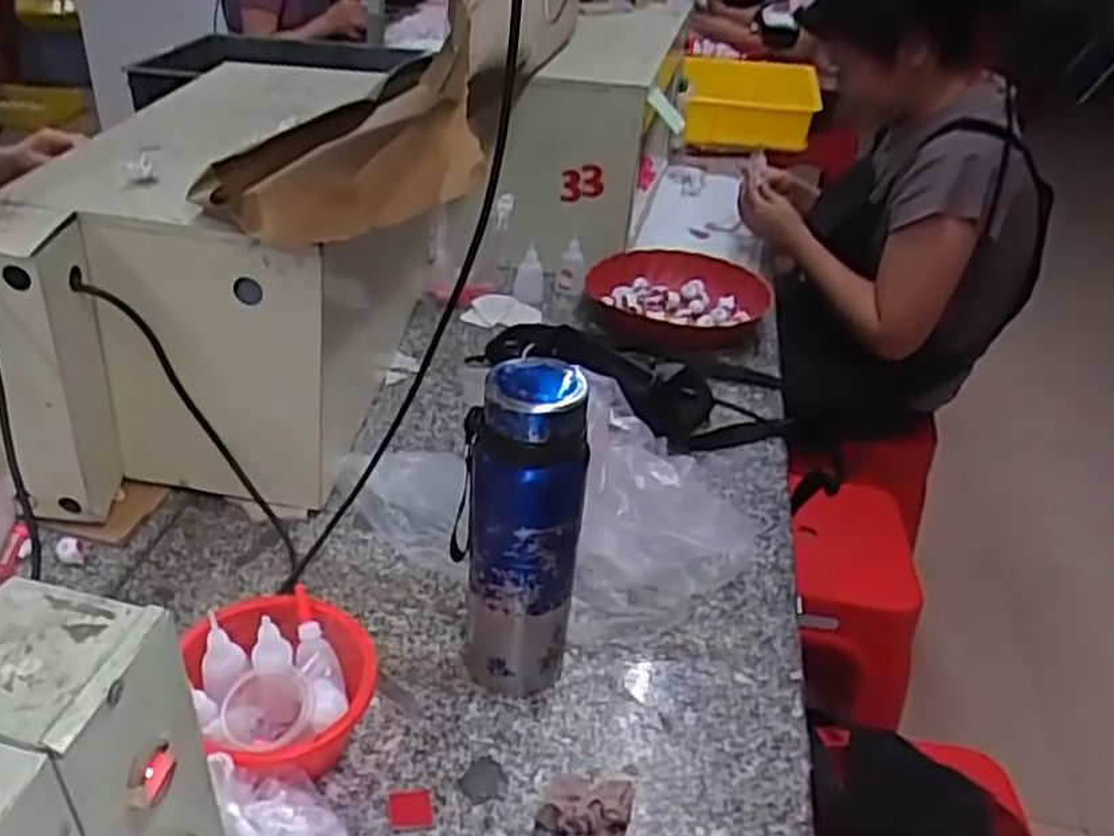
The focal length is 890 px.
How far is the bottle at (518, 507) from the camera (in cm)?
65.9
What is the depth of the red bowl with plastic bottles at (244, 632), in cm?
65.7
